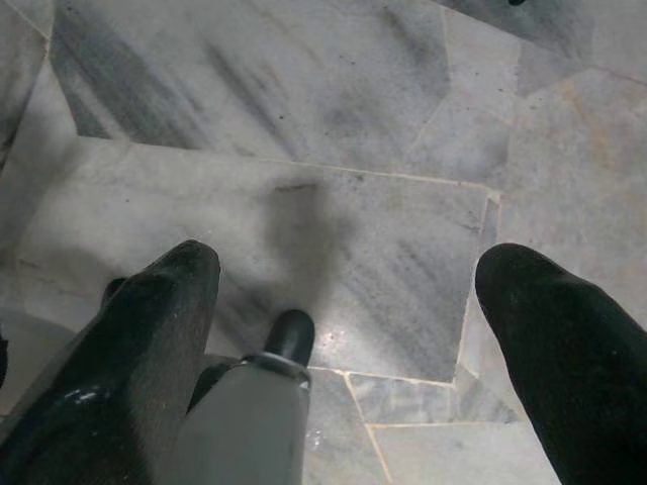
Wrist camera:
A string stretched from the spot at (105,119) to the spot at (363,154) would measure 423 mm.
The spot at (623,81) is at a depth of 703 mm.
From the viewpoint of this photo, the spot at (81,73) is 676 mm away.
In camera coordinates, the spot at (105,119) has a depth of 668 mm.
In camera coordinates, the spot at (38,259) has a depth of 642 mm.
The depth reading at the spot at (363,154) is 670 mm.
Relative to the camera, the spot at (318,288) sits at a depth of 648 mm.
